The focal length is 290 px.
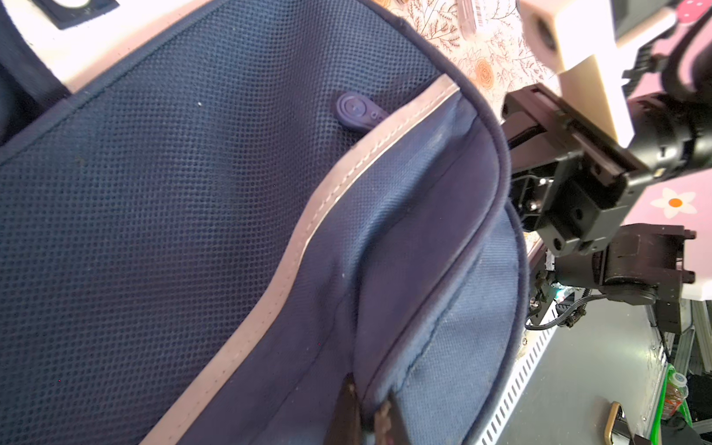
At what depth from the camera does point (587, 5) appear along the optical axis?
0.112m

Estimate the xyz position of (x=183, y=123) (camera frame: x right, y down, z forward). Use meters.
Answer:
(-0.066, -0.036, 0.115)

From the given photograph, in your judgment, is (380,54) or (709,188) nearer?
(380,54)

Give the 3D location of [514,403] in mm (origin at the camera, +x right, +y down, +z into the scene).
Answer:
(213, 225, 386)

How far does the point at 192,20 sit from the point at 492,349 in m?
0.165

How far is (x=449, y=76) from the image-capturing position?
114 mm

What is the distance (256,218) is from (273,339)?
0.043 m

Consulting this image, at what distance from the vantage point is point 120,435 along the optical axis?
10.1 cm

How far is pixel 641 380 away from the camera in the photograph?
0.625 metres

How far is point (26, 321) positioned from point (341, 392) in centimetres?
9.9

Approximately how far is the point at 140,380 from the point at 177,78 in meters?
0.103

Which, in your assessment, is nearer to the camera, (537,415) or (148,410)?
(148,410)

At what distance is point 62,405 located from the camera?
0.096 metres

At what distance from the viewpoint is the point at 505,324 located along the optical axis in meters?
0.103

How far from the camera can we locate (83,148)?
0.103 metres

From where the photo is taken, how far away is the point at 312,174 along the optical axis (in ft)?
0.378

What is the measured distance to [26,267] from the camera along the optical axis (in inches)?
3.74

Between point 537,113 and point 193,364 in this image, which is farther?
point 537,113

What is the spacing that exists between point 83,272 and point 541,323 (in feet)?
1.647

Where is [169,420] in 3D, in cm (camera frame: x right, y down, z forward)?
(-6.4, 6.3, 10.4)

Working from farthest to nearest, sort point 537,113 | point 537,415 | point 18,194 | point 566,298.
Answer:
point 566,298 → point 537,415 → point 537,113 → point 18,194

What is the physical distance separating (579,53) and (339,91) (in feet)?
0.347

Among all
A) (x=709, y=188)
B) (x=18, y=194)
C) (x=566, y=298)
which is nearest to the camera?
(x=18, y=194)
